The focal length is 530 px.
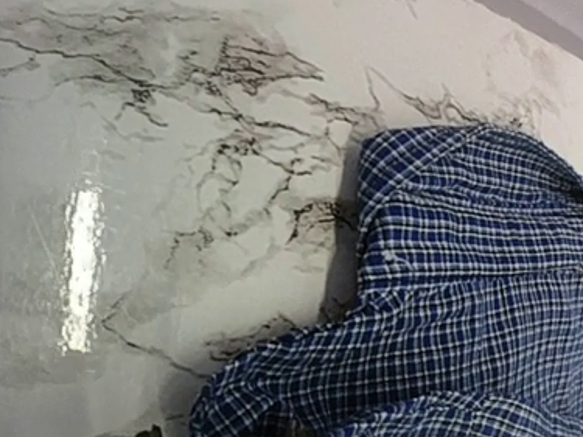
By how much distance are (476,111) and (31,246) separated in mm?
191

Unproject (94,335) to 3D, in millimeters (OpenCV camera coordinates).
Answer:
(-53, 33, 134)

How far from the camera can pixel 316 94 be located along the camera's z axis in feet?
0.593

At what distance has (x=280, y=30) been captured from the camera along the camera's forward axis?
17.6 cm

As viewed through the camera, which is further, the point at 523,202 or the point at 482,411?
the point at 523,202

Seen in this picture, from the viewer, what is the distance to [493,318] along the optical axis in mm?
207

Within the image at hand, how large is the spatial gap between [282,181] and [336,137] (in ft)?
0.093

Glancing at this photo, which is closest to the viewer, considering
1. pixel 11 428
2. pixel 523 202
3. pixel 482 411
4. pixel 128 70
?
pixel 11 428

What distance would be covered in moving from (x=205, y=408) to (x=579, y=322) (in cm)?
20.6

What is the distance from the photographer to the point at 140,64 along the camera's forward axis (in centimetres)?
14.8

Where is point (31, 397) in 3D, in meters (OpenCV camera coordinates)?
(-0.068, 0.050, 0.124)

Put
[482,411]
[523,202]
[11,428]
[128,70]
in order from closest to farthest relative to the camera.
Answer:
[11,428] → [128,70] → [482,411] → [523,202]

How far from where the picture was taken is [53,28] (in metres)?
0.135

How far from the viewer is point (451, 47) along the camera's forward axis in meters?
0.224

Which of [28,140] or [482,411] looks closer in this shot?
[28,140]

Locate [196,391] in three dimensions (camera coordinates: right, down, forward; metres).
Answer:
(-0.027, 0.051, 0.148)

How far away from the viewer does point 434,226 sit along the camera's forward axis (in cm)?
18.3

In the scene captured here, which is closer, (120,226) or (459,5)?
(120,226)

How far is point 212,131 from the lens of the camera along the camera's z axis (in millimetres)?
158

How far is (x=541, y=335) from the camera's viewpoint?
221 millimetres

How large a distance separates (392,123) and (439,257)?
0.177 feet

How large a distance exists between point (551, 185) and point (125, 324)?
20.2 centimetres

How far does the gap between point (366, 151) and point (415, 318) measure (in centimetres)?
6.0
